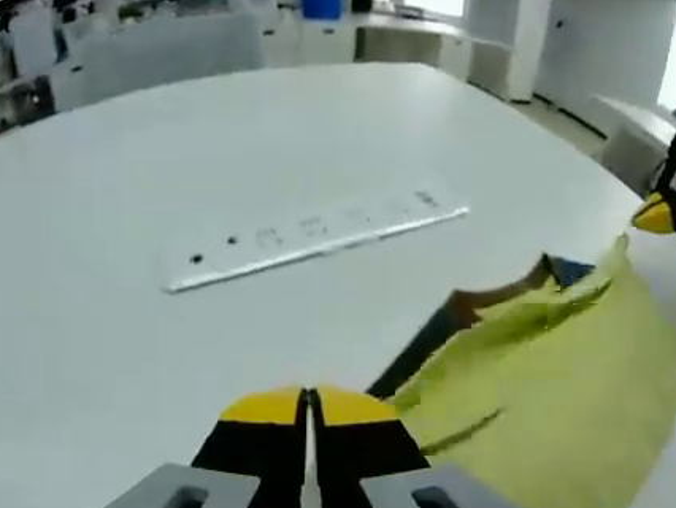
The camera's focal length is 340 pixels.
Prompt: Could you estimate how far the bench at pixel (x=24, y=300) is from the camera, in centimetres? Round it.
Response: The camera is 20 centimetres from the bench at pixel (x=24, y=300).

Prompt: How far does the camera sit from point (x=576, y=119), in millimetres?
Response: Approximately 3390 millimetres.

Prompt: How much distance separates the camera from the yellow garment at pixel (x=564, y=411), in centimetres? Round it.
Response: 17 centimetres.

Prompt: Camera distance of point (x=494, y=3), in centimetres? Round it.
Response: About 276 centimetres.

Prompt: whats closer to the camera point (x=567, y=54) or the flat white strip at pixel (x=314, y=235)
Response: The flat white strip at pixel (x=314, y=235) is the nearer one.

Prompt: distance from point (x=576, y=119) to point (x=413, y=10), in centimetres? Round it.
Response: About 261 centimetres, straight-line.

